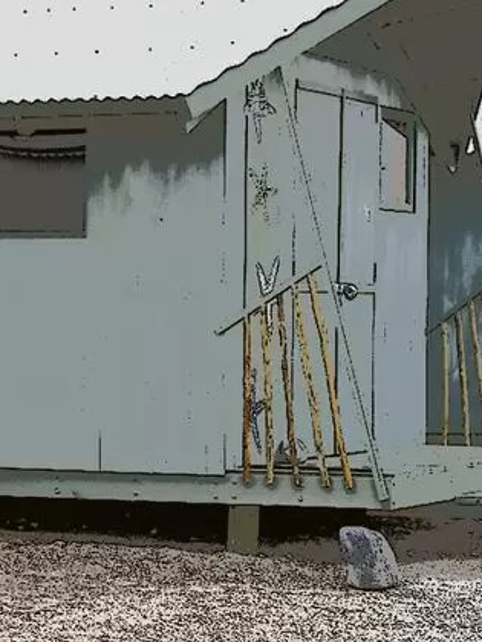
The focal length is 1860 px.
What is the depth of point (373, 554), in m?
8.88
